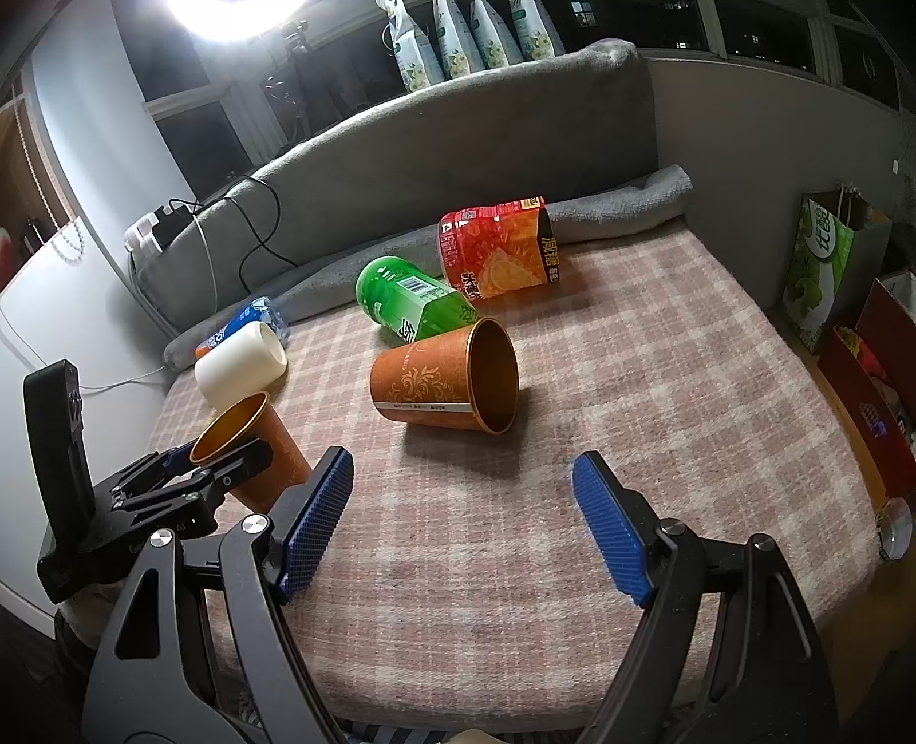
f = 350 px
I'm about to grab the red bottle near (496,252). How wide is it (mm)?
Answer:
Approx. 94 mm.
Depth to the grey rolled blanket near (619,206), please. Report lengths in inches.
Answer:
Approx. 12.1 in.
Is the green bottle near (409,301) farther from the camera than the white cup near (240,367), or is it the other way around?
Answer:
The white cup.
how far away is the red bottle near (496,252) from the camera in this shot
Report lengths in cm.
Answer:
Approx. 27.4 cm.
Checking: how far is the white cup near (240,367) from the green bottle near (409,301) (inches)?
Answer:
Approx. 8.2 in.
